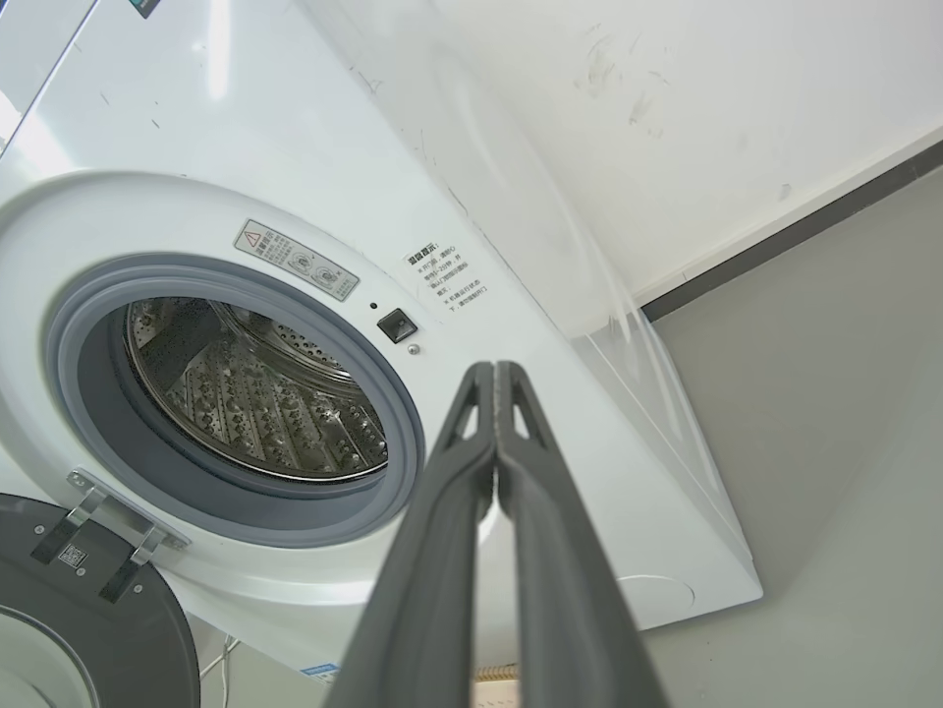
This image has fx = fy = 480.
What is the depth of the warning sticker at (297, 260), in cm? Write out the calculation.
True size ≈ 8.2 cm
Edge pixels: (241, 232), (352, 288)
Size in the image = √((352 − 241)² + (288 − 232)²) = 124 px
Depth = focal length × true size ÷ size in the image = 480 × 8.2 ÷ 124 = 31.7 cm
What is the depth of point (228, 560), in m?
0.560
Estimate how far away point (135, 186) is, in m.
0.306
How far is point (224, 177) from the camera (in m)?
0.285
